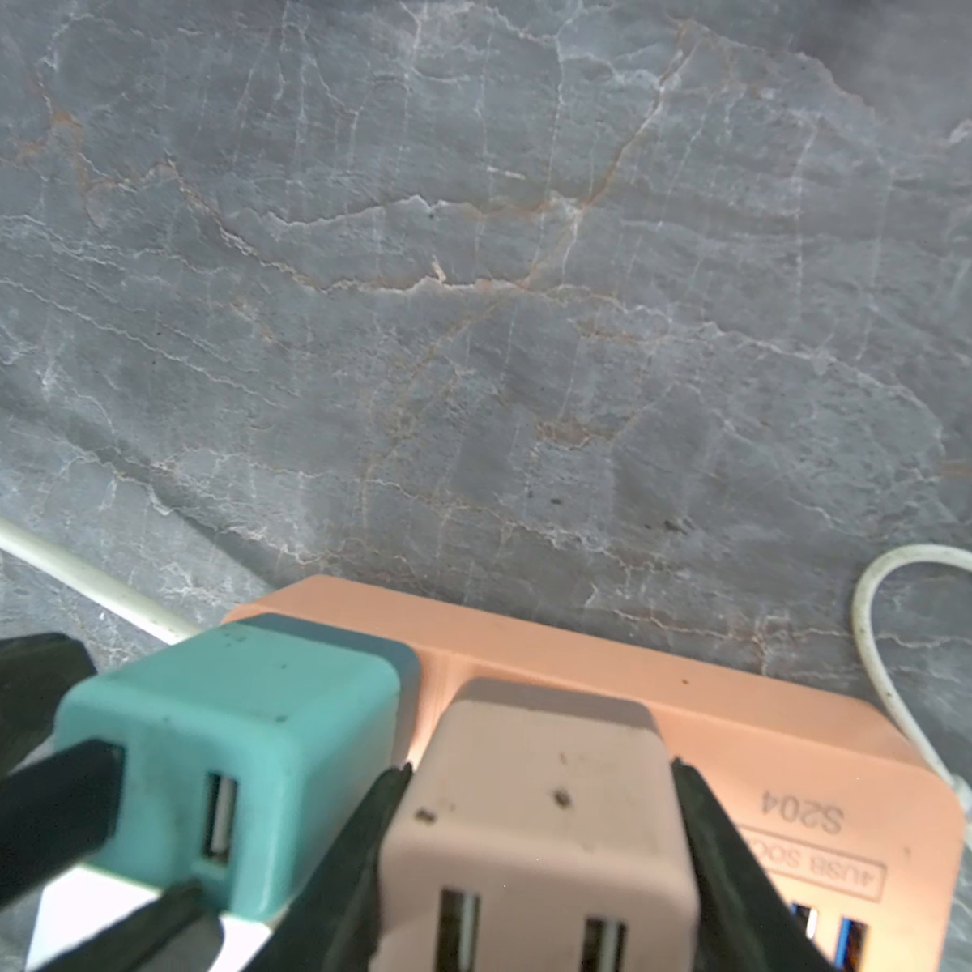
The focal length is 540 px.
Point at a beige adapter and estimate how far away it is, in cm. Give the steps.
Location: (532, 852)
Edges: (391, 825), (684, 825)
Size in the image = 684 − 391 = 293 px
Physical size ≈ 3.4 cm
Distance = focal length × physical size ÷ size in the image = 540 × 3.4 ÷ 293 = 6.3 cm
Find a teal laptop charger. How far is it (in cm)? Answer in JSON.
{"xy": [262, 720], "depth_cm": 7.4}
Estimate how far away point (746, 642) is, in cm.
13.6
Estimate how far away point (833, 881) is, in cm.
9.4
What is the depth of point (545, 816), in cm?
6.3
